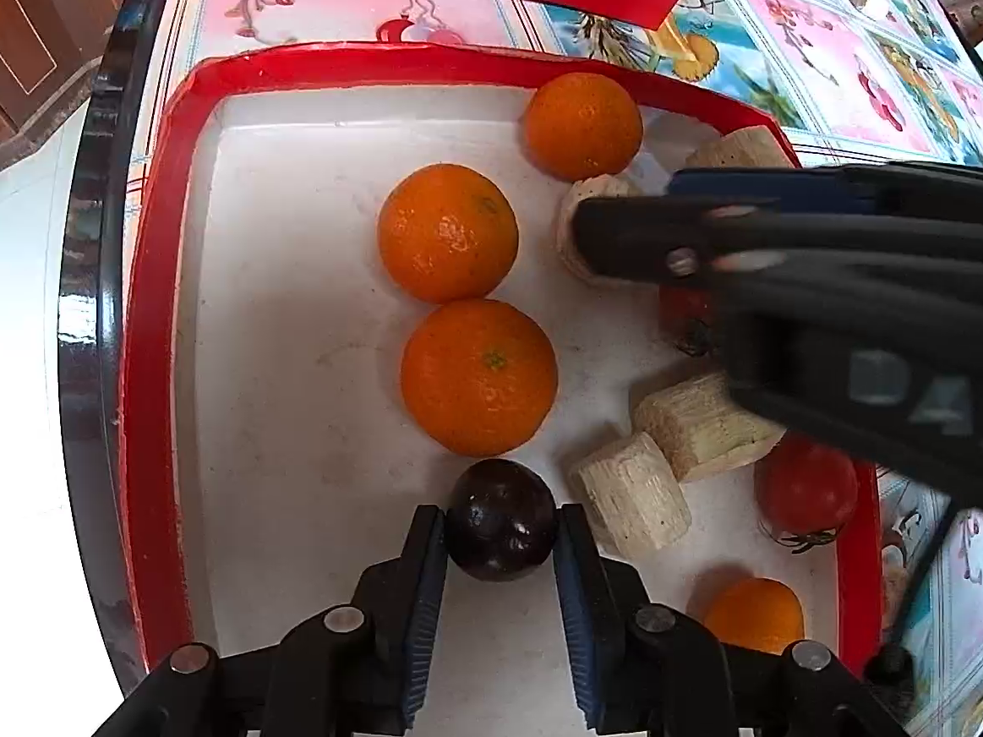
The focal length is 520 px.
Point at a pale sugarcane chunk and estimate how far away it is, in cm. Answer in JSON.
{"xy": [704, 435], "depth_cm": 12.3}
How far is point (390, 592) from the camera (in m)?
0.086
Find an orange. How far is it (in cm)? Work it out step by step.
Location: (479, 367)
Opposite edges: (413, 333), (543, 419)
Apparent size = √((543 - 413)² + (419 - 333)²) = 156 px
Real size ≈ 3.5 cm
Depth = focal length × real size / apparent size = 520 × 3.5 / 156 = 11.7 cm
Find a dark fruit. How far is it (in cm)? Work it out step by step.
Location: (503, 511)
Opposite edges: (486, 580), (517, 463)
Apparent size = √((517 - 486)² + (580 - 463)²) = 121 px
Real size ≈ 2.8 cm
Depth = focal length × real size / apparent size = 520 × 2.8 / 121 = 12.0 cm
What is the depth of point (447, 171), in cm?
11.6
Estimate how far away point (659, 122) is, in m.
0.165
